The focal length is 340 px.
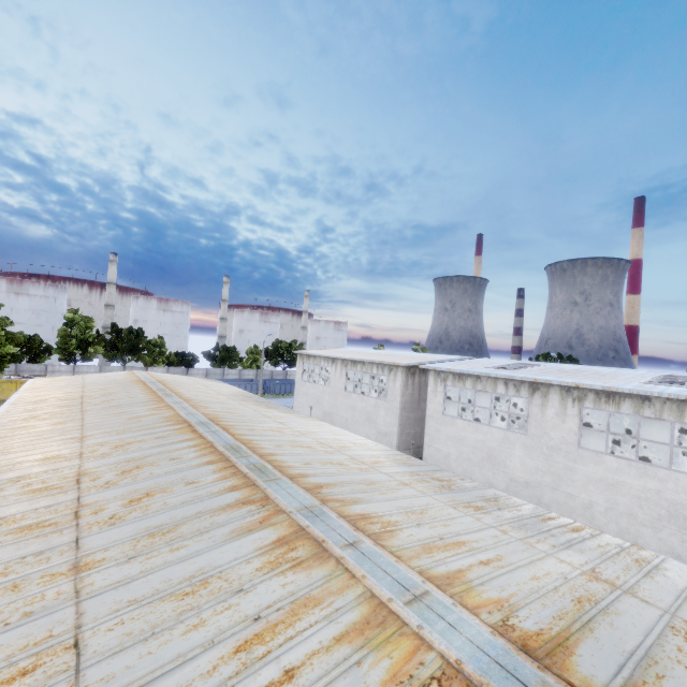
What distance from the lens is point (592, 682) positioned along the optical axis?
3.55 meters

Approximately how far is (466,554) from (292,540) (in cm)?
298

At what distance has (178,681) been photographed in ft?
11.4

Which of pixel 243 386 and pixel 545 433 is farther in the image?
pixel 243 386

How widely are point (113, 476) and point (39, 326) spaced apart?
8041 cm

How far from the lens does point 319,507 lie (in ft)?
22.4

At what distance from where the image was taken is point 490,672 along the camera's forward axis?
11.5 ft

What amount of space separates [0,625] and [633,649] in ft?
25.2

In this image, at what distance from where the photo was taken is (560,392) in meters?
17.7

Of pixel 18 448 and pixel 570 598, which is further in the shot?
pixel 18 448

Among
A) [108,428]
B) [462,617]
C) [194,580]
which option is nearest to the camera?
[462,617]

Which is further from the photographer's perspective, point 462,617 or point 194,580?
point 194,580

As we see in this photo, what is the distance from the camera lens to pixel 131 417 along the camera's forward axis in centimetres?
1366

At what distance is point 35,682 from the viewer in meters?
3.49

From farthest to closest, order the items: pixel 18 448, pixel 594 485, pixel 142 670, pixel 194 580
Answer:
1. pixel 594 485
2. pixel 18 448
3. pixel 194 580
4. pixel 142 670

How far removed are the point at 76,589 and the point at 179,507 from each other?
2142mm

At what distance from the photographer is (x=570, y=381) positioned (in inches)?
676

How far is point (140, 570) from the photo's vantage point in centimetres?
505

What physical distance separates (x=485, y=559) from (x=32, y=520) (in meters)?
8.27

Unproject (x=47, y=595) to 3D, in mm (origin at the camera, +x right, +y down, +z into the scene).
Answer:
(-3978, 3386, 4621)

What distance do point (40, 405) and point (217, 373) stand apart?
43.2 meters

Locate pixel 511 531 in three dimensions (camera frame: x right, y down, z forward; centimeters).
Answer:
(355, 398, 727)

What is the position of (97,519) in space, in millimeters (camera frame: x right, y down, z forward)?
(-4614, 3287, 6434)
